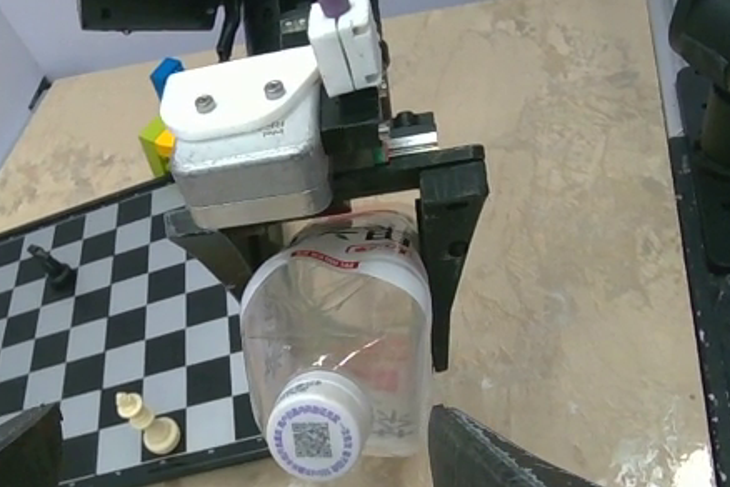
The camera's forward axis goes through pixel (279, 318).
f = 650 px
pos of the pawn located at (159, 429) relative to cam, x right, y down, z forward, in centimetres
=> (-8.1, 7.5, 44.1)
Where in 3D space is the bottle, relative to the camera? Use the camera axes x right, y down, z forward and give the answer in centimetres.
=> (2.1, -0.3, 23.2)
